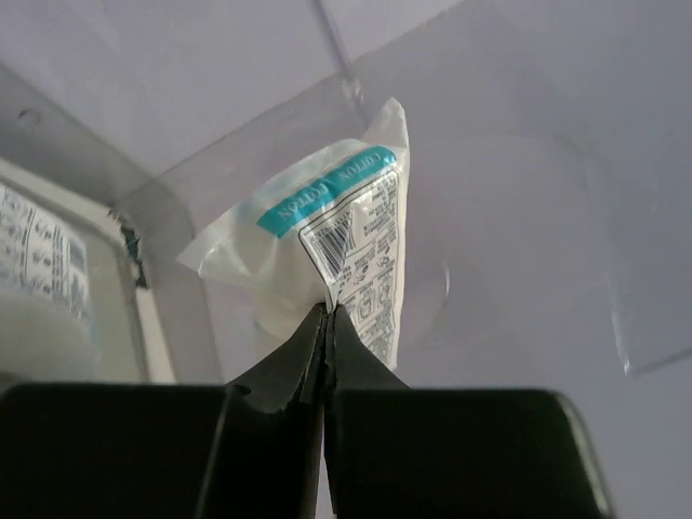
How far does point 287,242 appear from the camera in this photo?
0.134 metres

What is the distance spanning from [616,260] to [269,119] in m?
0.445

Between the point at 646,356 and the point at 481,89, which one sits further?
the point at 481,89

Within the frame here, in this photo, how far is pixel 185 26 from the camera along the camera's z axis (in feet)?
1.373

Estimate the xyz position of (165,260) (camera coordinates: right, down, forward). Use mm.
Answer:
(-238, -8, 557)

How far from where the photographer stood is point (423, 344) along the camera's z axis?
44.8cm

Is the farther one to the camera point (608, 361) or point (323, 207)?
point (608, 361)

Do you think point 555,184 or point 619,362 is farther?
point 555,184

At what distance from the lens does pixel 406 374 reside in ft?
1.460

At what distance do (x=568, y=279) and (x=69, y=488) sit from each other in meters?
0.466

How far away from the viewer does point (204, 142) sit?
1.849 feet

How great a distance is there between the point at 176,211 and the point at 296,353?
0.531 m

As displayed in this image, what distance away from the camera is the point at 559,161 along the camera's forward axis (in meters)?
0.456

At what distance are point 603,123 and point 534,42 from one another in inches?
5.15

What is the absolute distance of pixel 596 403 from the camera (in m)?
0.393

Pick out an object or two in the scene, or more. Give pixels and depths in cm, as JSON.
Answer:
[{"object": "white-blue packet", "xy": [336, 216], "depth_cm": 13.9}]

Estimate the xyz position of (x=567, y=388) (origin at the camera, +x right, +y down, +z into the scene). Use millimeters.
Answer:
(212, 118, 403)

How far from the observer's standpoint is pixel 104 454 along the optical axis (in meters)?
0.030
